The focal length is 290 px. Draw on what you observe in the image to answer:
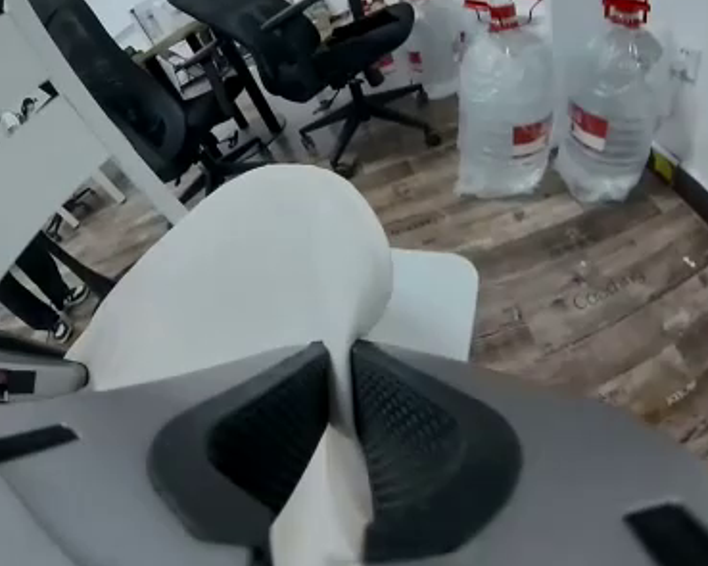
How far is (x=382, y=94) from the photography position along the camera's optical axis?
116.6 cm

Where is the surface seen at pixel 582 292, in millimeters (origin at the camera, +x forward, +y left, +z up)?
(635, -559, -53)

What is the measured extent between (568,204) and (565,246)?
16.1 centimetres

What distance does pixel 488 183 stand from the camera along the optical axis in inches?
32.30

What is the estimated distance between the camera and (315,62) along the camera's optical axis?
2.517 ft

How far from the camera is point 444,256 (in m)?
0.29

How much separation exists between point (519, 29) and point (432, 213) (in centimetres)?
58.7

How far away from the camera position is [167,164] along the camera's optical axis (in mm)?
881

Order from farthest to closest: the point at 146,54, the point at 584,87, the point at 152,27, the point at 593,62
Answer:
1. the point at 152,27
2. the point at 146,54
3. the point at 584,87
4. the point at 593,62

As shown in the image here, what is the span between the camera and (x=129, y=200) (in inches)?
71.21

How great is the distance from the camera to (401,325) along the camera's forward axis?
269 millimetres

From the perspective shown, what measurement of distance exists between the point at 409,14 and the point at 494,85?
0.61 m

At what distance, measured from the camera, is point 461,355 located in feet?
0.79

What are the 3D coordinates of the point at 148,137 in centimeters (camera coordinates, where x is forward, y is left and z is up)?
(80.5, 74.0, 47.9)

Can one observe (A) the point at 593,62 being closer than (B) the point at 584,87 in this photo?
Yes

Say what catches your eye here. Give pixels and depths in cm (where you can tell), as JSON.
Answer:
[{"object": "cushion", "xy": [242, 271]}, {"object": "seat", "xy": [444, 296], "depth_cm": 27.1}]

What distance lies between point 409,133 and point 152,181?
111.2 centimetres

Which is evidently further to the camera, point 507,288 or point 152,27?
point 152,27
